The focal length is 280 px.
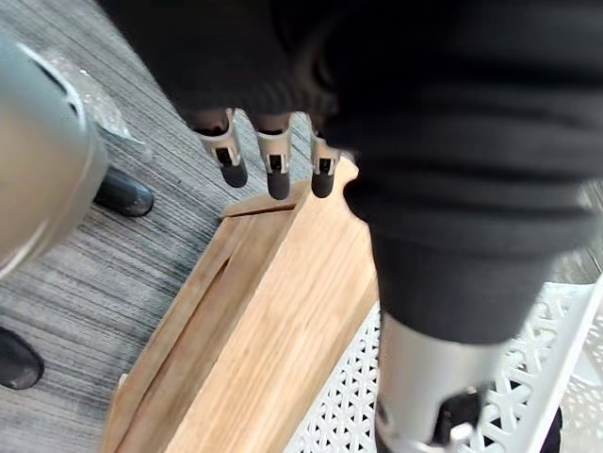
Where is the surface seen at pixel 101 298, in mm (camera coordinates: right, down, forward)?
(-370, 111, 508)

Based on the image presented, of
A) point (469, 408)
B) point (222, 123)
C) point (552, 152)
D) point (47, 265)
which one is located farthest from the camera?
point (47, 265)

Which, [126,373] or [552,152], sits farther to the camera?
[126,373]

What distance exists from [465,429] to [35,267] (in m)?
0.624

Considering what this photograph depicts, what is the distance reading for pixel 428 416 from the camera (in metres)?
0.067

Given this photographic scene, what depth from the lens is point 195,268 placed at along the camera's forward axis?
50.4cm

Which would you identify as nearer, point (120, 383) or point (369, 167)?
point (369, 167)

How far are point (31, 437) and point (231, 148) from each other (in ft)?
2.201

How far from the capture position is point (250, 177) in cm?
61.9

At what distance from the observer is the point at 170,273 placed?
558 mm

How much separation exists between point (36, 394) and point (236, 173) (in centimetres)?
60.0

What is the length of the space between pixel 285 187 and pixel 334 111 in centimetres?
13.7

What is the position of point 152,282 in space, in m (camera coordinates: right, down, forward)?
(-0.299, 0.088, 0.544)

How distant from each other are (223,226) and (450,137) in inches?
18.58

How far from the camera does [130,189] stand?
47.9cm

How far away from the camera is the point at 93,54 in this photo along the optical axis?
1.585 feet

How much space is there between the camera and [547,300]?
14.4 centimetres

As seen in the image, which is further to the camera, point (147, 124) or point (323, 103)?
point (147, 124)

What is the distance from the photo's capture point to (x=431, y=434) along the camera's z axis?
68 mm

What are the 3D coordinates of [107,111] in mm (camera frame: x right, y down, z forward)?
(-350, -217, 495)

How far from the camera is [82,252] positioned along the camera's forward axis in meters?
0.491

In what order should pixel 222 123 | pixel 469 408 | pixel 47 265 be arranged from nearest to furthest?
pixel 469 408, pixel 222 123, pixel 47 265

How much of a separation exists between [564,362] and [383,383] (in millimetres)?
109
